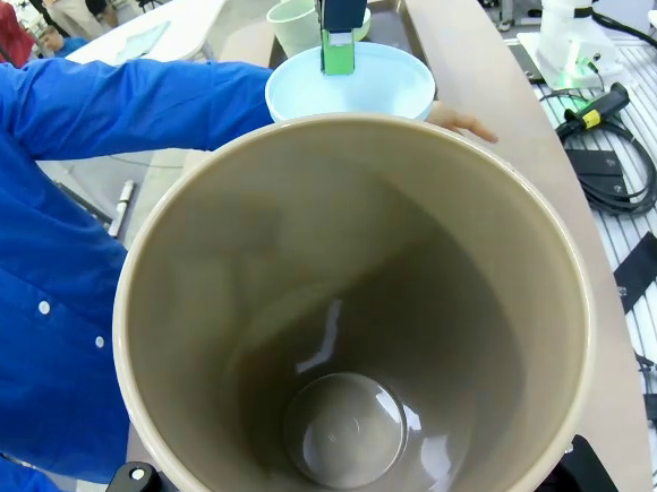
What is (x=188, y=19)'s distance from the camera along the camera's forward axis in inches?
45.27

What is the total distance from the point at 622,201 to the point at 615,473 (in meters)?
0.46

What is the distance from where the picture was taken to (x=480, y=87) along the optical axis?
1.955 feet

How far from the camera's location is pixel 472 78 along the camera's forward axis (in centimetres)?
61.2

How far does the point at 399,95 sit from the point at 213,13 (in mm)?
1125

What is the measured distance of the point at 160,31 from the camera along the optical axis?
3.780ft

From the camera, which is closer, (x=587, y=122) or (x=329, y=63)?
(x=329, y=63)

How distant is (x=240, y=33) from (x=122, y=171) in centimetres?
182.7

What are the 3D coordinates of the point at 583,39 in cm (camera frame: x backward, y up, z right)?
(-66.9, 43.9, 53.7)

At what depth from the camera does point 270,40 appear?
0.84 metres

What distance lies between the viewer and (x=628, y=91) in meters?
0.70

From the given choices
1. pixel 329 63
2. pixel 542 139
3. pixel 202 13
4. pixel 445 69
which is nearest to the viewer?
pixel 329 63

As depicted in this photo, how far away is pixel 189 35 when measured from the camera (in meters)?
1.06

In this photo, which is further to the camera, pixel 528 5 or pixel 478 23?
pixel 528 5

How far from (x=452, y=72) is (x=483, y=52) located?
0.288ft

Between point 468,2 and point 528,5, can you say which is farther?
point 528,5

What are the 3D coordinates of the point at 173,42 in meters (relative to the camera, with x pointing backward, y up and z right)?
(-1.071, 0.613, -0.464)

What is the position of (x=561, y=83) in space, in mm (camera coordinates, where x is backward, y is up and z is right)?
(-747, 357, 506)

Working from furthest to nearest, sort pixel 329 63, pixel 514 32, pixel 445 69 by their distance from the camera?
pixel 514 32
pixel 445 69
pixel 329 63

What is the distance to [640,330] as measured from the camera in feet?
1.54

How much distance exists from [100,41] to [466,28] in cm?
144.8

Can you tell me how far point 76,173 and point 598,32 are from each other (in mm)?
2240

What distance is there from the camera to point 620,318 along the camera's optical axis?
1.200 feet
